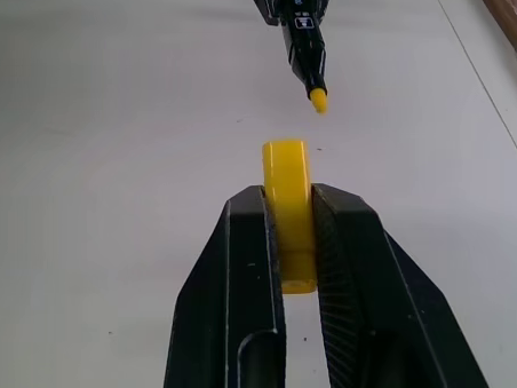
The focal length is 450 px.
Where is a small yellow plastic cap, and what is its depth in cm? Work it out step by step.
Pixel: (288, 189)
Edges: (284, 139), (295, 293)
Size in pixels = √((295 − 284)² + (293 − 139)²) = 154 px
True size ≈ 3.3 cm
Depth = focal length × true size / size in pixels = 450 × 3.3 / 154 = 9.6 cm
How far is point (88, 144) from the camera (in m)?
0.240
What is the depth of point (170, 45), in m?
0.293
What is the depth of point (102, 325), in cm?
19.0
